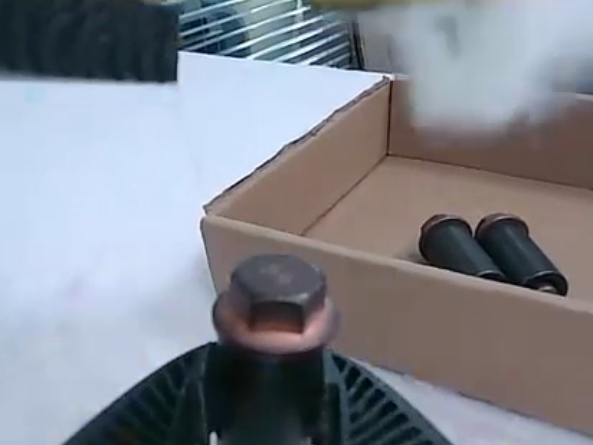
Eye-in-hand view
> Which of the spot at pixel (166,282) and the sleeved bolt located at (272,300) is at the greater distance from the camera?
That's the spot at pixel (166,282).
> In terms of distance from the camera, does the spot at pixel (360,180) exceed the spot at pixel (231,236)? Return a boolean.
True
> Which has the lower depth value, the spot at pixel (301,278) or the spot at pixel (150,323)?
The spot at pixel (301,278), I think.
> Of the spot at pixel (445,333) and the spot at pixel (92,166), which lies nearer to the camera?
Going with the spot at pixel (445,333).
